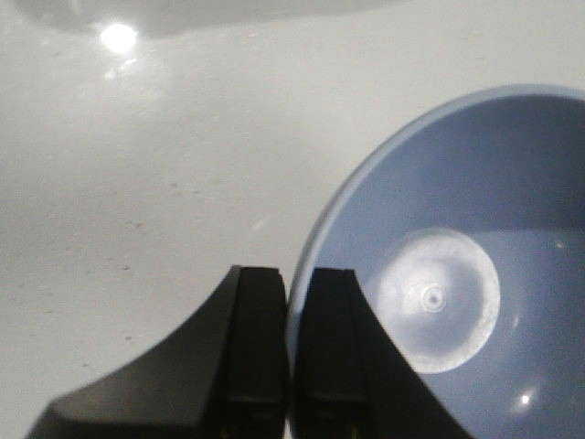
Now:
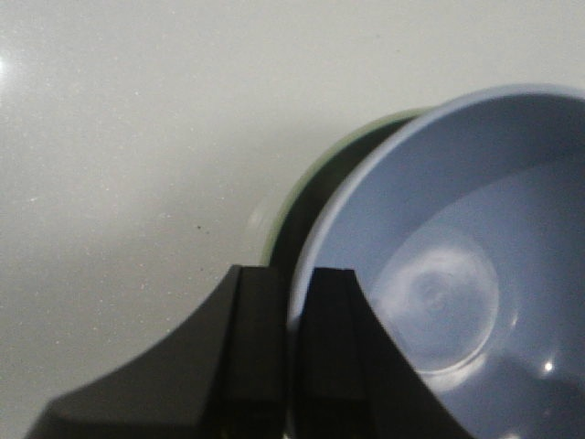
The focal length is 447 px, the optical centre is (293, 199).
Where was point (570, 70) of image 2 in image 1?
out of view
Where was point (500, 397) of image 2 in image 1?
out of view
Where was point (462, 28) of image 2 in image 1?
out of view
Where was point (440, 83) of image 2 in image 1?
out of view
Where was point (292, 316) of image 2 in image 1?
moved
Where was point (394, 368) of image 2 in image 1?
on the gripper
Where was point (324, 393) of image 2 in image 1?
on the gripper
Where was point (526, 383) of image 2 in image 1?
out of view
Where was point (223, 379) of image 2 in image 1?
on the gripper
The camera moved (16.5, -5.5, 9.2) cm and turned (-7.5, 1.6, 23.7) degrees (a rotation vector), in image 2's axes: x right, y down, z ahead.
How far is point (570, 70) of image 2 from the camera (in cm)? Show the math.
Same point in image 1: out of view, so can't triangulate
Estimated depth ~ 23.2 cm
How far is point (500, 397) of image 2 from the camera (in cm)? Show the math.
Same point in image 1: out of view, so can't triangulate
Estimated depth ~ 16.3 cm
